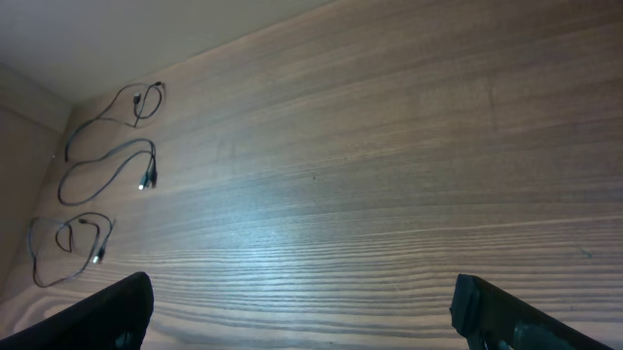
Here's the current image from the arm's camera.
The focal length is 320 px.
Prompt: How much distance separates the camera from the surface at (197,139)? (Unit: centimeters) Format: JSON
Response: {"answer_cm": 67}

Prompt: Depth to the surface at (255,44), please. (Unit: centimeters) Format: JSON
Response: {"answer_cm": 71}

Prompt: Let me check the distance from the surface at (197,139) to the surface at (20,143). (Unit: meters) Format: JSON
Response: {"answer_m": 0.57}

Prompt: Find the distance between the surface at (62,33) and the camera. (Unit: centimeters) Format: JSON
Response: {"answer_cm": 74}

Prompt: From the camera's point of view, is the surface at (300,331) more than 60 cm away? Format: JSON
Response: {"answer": false}

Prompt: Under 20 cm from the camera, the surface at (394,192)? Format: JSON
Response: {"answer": false}

